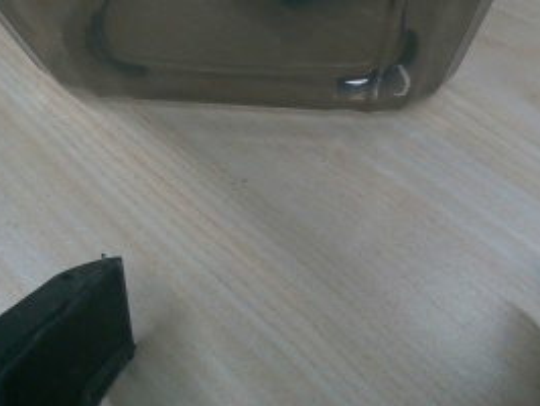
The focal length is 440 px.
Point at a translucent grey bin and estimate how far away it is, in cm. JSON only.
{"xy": [360, 55], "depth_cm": 13.8}
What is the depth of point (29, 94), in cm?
13.3
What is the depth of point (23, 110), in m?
0.130
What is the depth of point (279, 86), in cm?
13.2
